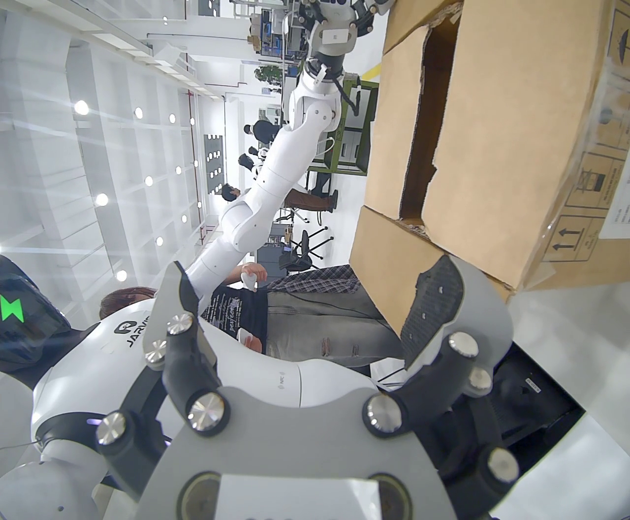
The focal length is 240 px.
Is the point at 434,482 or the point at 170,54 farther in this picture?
the point at 170,54

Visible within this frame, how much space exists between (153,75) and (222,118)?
166.3cm

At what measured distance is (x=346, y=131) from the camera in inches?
74.12

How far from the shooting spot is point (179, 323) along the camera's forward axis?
8.2cm

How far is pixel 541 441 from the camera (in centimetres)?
48.5

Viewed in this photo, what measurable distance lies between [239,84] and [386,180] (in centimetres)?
671.0

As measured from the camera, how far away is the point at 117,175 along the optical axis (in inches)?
172.87

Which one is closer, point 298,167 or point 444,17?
point 444,17

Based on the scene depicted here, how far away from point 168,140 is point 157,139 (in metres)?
0.29

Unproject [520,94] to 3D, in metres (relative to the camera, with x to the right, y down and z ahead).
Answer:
(0.148, -0.109, 0.144)

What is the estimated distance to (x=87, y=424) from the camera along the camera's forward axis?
0.955 ft

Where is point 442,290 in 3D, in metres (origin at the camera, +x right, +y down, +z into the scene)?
(0.051, 0.014, 0.087)

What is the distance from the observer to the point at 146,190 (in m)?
4.99

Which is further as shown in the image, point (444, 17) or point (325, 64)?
point (325, 64)

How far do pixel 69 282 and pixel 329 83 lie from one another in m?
5.37

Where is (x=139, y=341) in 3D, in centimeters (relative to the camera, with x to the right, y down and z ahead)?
(-27.7, 14.5, 37.7)

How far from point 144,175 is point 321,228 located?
4133 mm

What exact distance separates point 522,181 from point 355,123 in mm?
1987

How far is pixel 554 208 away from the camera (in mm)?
131

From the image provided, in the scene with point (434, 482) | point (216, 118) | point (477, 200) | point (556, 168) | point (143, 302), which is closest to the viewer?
point (434, 482)

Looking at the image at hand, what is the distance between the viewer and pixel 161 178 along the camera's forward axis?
531.5 centimetres

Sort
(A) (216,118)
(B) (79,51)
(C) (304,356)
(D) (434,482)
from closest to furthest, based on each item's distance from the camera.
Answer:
(D) (434,482) → (C) (304,356) → (B) (79,51) → (A) (216,118)

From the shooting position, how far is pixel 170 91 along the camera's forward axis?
5326 millimetres
